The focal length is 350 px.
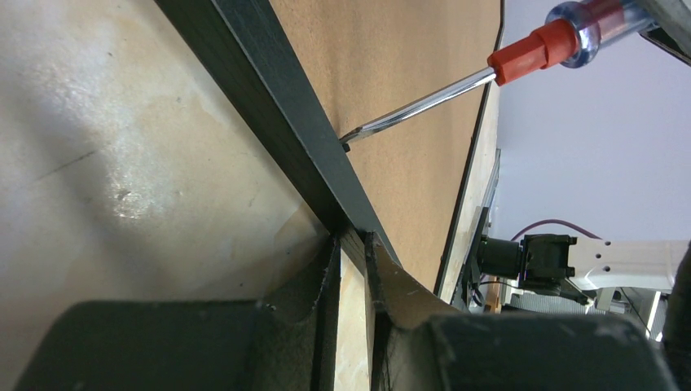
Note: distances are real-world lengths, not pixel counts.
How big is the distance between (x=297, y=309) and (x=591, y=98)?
78.5cm

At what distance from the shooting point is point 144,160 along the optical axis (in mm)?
76

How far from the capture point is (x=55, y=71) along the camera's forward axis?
0.06 metres

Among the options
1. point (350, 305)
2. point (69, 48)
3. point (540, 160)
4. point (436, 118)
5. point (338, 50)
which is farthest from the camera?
point (540, 160)

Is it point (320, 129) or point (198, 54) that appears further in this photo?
point (320, 129)

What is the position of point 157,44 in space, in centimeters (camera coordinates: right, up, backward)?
(-4.2, 3.3, -7.5)

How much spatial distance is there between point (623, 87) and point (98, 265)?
0.81 metres

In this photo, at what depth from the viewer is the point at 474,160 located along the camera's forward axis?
48.6cm

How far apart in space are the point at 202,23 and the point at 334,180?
0.06 metres

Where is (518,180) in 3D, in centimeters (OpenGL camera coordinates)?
(39.5, 3.6, -82.8)

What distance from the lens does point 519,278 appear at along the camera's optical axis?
53.9 cm

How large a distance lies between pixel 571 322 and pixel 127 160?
0.08 metres

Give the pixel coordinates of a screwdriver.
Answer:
(456, 90)

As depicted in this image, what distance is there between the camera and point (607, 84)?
2.107 feet

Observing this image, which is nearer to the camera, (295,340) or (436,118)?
(295,340)

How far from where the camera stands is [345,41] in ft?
0.47

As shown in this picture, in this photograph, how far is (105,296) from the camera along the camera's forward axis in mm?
72

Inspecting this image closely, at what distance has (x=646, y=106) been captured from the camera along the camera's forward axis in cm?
63.4
